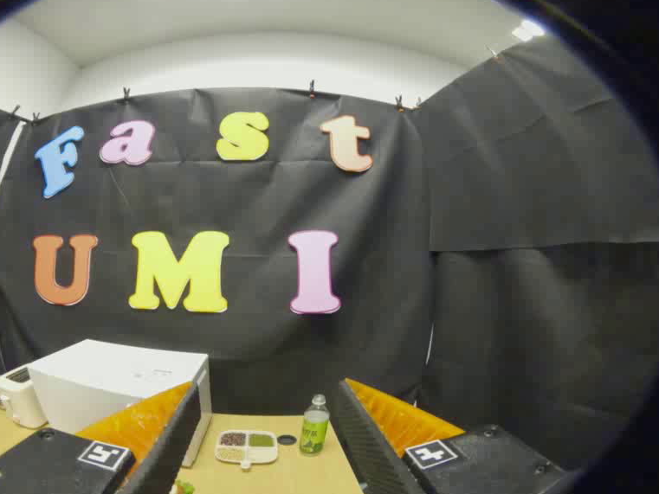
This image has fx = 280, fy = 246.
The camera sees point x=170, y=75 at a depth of 90.4 centimetres.
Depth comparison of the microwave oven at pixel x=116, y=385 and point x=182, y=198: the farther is point x=182, y=198.
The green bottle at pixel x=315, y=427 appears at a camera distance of 51.2 centimetres.
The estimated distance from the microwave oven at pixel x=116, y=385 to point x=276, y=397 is 60.8 centimetres.
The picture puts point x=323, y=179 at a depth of 100.1 centimetres.
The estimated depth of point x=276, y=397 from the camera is 84.2 centimetres.
